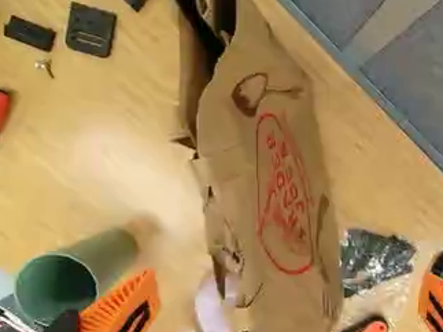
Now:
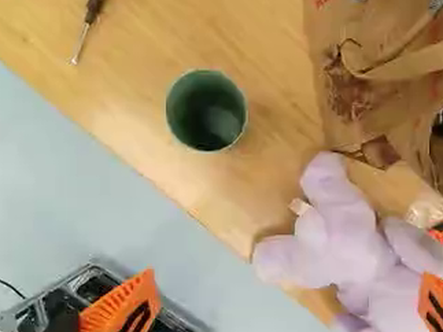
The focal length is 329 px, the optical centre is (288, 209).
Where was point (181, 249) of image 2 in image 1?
hidden
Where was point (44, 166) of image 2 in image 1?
hidden
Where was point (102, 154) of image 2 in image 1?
hidden
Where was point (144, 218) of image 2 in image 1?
hidden
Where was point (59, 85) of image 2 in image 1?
out of view
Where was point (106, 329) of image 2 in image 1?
on the gripper
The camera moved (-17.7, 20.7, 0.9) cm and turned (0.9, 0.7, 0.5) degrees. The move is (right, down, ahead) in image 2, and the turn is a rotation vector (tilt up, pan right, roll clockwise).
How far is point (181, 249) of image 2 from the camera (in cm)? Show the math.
Same point in image 1: hidden, so can't triangulate
Depth ≈ 123.5 cm
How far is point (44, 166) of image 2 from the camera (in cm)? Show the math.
Same point in image 1: hidden, so can't triangulate
Depth ≈ 113.4 cm
